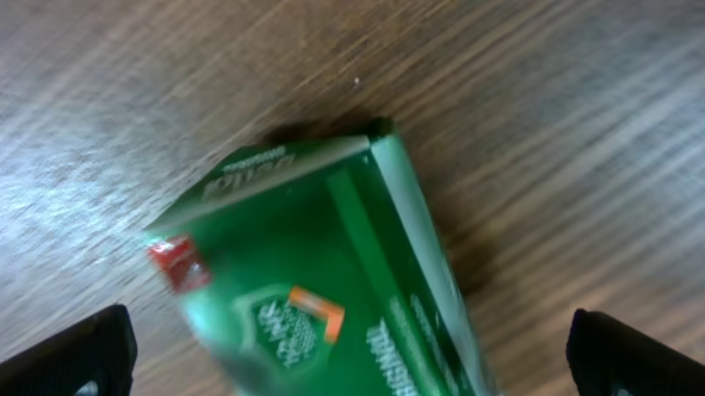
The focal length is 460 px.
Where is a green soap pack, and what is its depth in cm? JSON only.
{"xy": [297, 255], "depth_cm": 8.6}
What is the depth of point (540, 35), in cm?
10.0
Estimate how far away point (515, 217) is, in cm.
11.2
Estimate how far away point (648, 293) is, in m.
0.117
